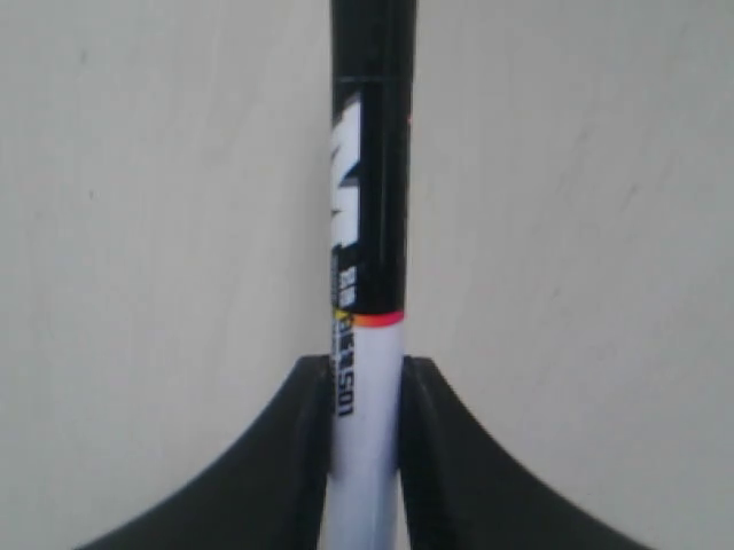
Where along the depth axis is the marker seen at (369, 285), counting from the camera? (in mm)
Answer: The z-distance from the camera to the marker seen at (369, 285) is 96 mm.
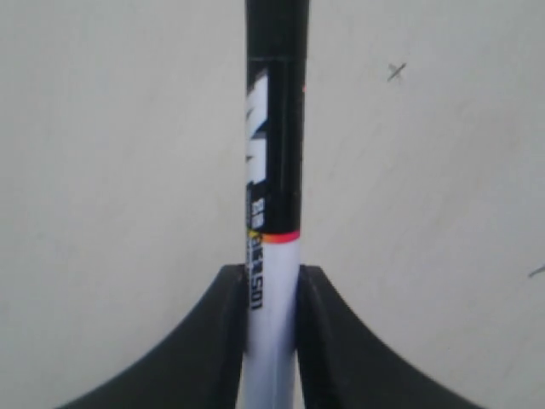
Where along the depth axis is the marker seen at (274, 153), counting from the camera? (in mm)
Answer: The z-distance from the camera to the marker seen at (274, 153) is 94 mm.
